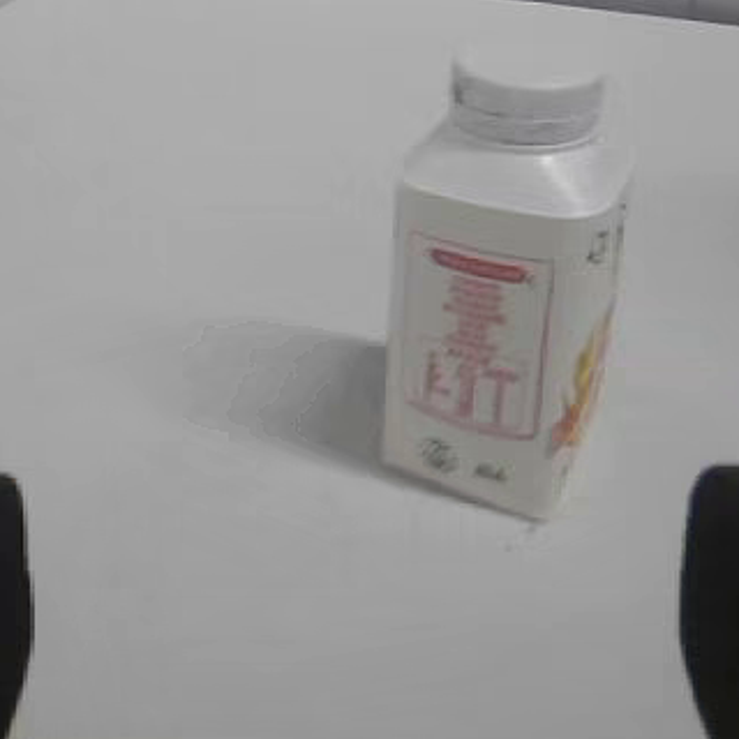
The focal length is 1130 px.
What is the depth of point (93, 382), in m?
0.417
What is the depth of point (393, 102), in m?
0.647
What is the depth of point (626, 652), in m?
0.322
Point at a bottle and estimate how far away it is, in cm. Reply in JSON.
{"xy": [509, 292], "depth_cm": 33.5}
